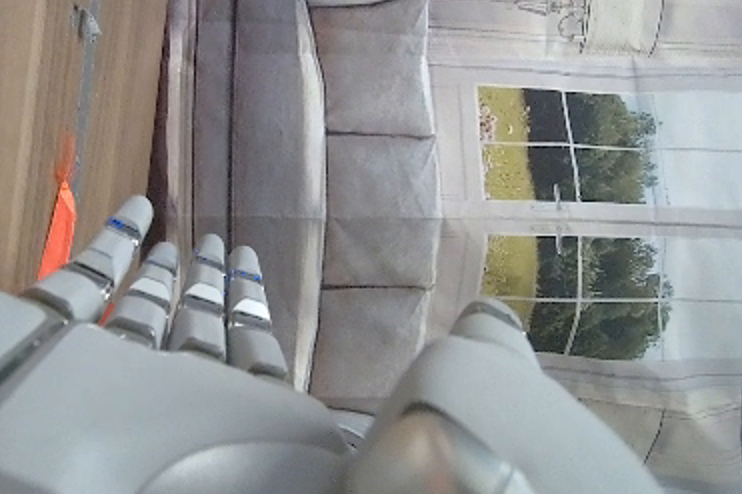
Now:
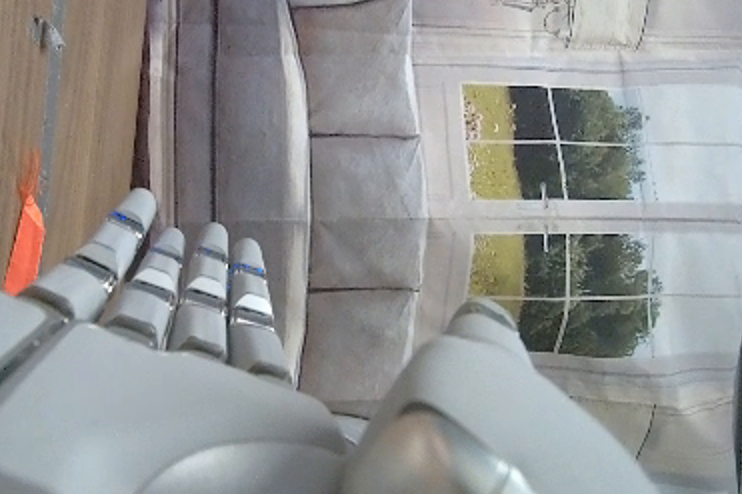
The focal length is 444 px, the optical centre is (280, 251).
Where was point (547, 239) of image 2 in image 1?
[559, 240]
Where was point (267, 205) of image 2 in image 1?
[282, 201]
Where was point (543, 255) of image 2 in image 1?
[555, 256]
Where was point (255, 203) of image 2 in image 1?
[270, 198]
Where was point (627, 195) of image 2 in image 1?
[639, 198]
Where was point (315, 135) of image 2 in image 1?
[331, 132]
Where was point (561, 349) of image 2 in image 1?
[571, 350]
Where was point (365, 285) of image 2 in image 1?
[377, 282]
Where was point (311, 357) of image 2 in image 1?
[322, 352]
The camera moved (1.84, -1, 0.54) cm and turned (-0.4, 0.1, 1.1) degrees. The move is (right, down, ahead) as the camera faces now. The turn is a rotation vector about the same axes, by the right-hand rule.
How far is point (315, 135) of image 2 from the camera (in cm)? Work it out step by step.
In image 1: (331, 132)
Lens distortion: small, but non-square pixels can throw off triangulation
Depth: about 56.8 cm
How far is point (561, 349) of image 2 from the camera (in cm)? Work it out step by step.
In image 1: (571, 350)
Lens distortion: small, but non-square pixels can throw off triangulation
Depth: about 59.9 cm
